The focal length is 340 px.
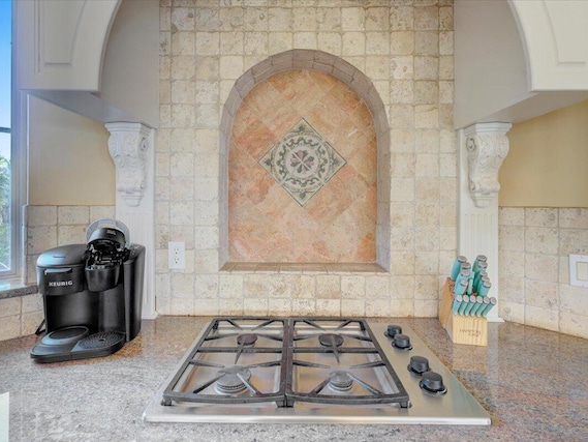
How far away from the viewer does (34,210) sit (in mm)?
1308

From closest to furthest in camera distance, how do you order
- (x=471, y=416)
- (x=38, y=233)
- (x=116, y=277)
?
(x=471, y=416) < (x=116, y=277) < (x=38, y=233)

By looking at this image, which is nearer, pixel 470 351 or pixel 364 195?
pixel 470 351

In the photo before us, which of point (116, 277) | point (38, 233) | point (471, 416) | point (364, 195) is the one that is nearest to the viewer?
point (471, 416)

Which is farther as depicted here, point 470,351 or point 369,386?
point 470,351

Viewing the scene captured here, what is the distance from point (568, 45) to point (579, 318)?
3.05 feet

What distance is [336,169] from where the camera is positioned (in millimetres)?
1681

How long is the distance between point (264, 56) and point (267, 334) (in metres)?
1.14

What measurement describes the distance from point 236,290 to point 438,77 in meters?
1.25

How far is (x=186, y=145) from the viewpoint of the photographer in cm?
144

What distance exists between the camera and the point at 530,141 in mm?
1332

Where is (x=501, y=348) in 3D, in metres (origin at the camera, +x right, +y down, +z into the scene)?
(0.70, 0.43, 1.14)

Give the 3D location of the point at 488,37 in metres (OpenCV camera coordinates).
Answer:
(0.68, -0.65, 1.19)

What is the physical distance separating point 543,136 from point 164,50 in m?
1.57

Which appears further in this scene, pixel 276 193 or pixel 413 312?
pixel 276 193

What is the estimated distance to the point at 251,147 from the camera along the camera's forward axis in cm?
167

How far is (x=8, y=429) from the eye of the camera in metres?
0.71

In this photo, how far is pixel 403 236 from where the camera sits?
1.43 m

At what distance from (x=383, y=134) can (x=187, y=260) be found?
1.04 meters

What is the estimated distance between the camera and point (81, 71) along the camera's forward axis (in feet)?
3.12

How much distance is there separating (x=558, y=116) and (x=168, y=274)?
5.43 ft

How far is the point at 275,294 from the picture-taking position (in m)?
1.43

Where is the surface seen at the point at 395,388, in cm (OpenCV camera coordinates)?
(26, 43, 86)
